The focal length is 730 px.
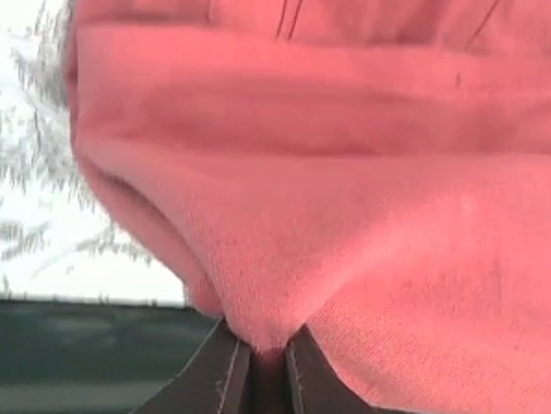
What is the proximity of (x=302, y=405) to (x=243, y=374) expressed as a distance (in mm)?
24

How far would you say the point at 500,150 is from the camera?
30.2 centimetres

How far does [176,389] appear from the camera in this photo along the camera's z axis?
0.101 meters

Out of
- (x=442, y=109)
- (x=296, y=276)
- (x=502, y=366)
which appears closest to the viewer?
(x=296, y=276)

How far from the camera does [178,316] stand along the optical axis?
33.8 centimetres

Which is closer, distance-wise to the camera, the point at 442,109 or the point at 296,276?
the point at 296,276

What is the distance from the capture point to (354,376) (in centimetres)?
14.5

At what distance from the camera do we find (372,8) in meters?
0.280

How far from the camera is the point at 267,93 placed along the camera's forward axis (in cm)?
26.8

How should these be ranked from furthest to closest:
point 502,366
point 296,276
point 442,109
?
point 442,109, point 502,366, point 296,276

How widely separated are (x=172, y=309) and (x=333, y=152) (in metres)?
0.116

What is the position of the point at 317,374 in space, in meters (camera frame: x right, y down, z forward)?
(0.006, 0.025, 0.108)

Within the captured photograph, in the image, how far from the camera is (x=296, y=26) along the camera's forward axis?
27.3cm

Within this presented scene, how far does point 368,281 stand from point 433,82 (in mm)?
167

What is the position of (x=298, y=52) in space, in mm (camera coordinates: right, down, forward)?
(9, -57, 272)

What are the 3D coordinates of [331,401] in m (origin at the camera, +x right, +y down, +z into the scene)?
(0.007, 0.026, 0.095)

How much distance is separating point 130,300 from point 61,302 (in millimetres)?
30

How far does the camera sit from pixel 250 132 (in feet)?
0.858

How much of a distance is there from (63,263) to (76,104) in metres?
0.078

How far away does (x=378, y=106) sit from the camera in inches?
11.26

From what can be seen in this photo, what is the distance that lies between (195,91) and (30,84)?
58mm
